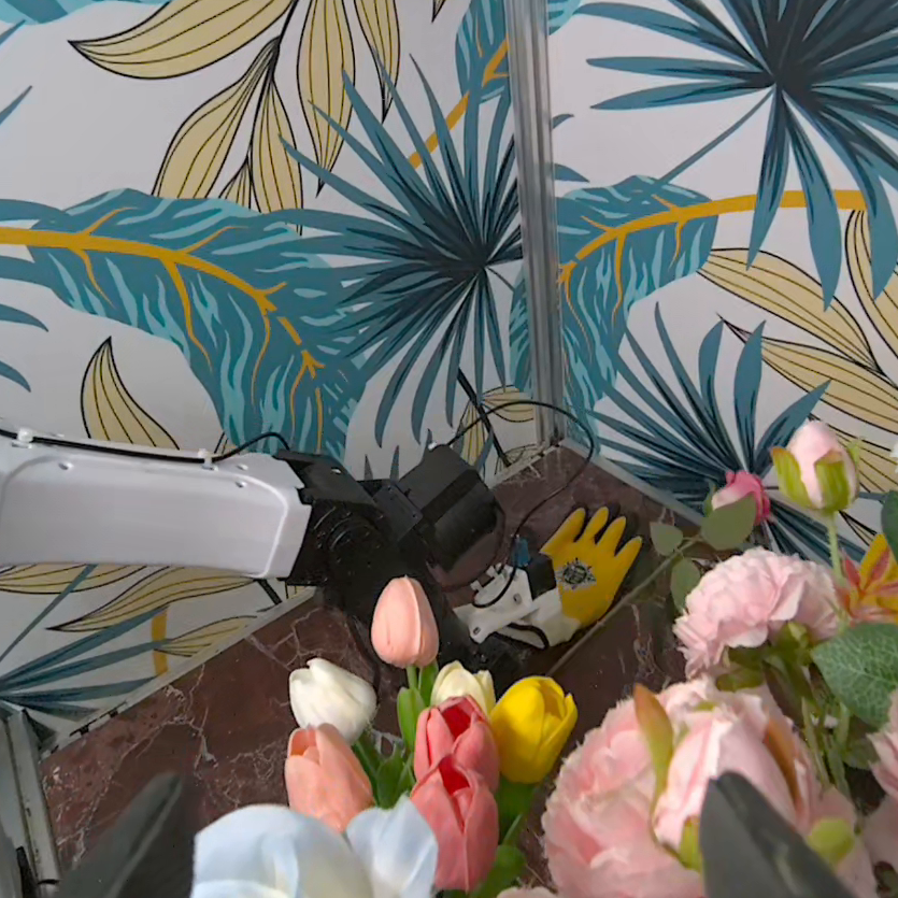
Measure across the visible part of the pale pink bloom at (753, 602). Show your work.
Real span ≈ 6.3 cm
Endpoints: (674, 626), (831, 580)
Span in the image = √((831 − 674)² + (626 − 580)²) = 164 px
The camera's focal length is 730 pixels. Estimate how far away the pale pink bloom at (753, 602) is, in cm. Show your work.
Distance from the camera = focal length × real span ÷ span in the image = 730 × 6.3 ÷ 164 = 28.0 cm
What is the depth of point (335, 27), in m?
0.711
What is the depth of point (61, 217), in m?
0.628
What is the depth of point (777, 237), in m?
0.695
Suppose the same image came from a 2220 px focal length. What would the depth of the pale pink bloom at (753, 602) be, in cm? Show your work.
Distance from the camera = focal length × real span ÷ span in the image = 2220 × 6.3 ÷ 164 = 85.3 cm
